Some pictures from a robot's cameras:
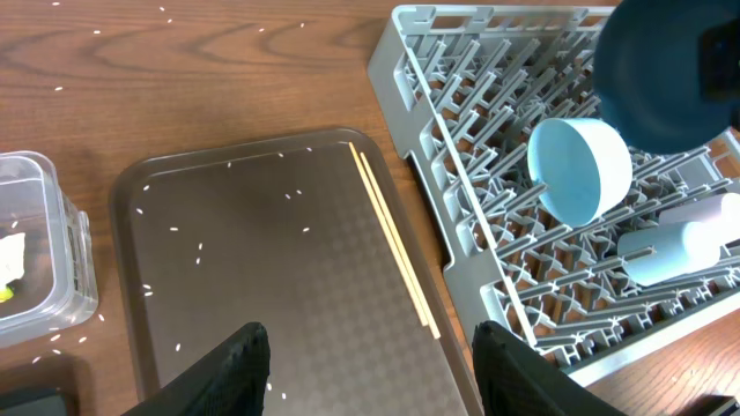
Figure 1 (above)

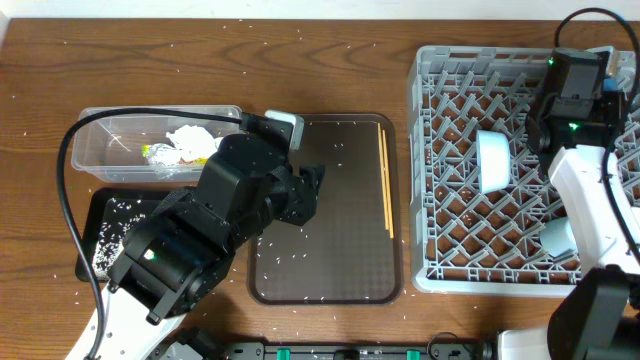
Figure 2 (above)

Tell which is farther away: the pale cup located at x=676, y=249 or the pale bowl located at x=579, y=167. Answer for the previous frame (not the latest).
the pale cup
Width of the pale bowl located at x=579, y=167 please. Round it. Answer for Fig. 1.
4 inches
